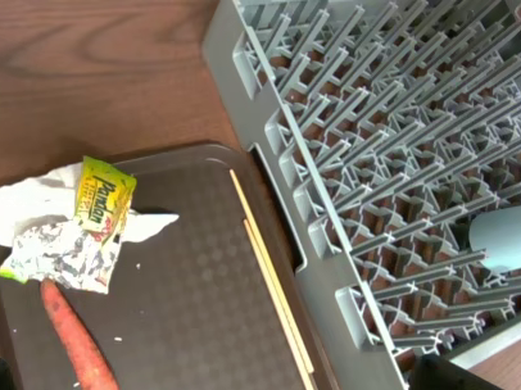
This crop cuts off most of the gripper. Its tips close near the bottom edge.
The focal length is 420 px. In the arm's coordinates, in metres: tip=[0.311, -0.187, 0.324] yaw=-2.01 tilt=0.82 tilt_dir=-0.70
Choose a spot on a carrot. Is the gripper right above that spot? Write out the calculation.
Carrot: pixel (99, 385)
Going straight down, the gripper lands at: (115, 373)
Gap right in the picture ≈ -0.015 m
Gap up in the picture ≈ -0.010 m
Picture right, in the arm's axes = (cos(yaw), sin(yaw)) = (cos(-2.01), sin(-2.01)) = (-0.425, -0.905)
Picture up, in the arm's axes = (-sin(yaw), cos(yaw)) = (0.905, -0.425)
Move = gap right * picture right + gap up * picture up = -0.015 * (-0.425, -0.905) + (-0.010) * (0.905, -0.425) = (-0.003, 0.018) m
Target = tip + move = (0.311, -0.187) + (-0.003, 0.018) = (0.308, -0.169) m
Length of the move = sqrt((-0.003)^2 + 0.018^2) = 0.018 m
Lined up (within 0.02 m)? 0.018 < 0.02, so yes
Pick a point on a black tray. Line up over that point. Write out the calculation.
Black tray: pixel (202, 363)
Going straight down, the gripper lands at: (115, 373)
Gap right in the picture ≈ 0.083 m
Gap up in the picture ≈ 0.010 m
Picture right, in the arm's axes = (cos(yaw), sin(yaw)) = (cos(-2.01), sin(-2.01)) = (-0.425, -0.905)
Picture up, in the arm's axes = (-sin(yaw), cos(yaw)) = (0.905, -0.425)
Move = gap right * picture right + gap up * picture up = 0.083 * (-0.425, -0.905) + 0.010 * (0.905, -0.425) = (-0.026, -0.079) m
Target = tip + move = (0.311, -0.187) + (-0.026, -0.079) = (0.285, -0.266) m
Length of the move = sqrt((-0.026)^2 + (-0.079)^2) = 0.083 m
Already lined up (within 0.02 m)? 0.083 >= 0.02, so no
